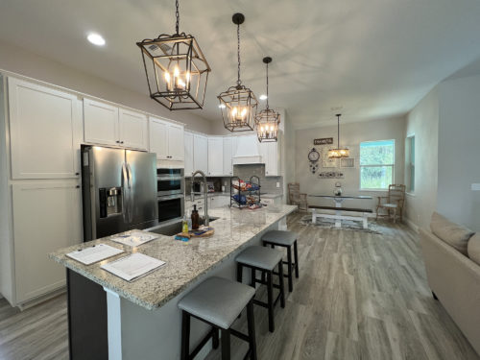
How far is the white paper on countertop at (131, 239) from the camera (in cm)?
148.5
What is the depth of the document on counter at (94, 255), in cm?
120.9
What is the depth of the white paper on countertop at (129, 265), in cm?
104.3
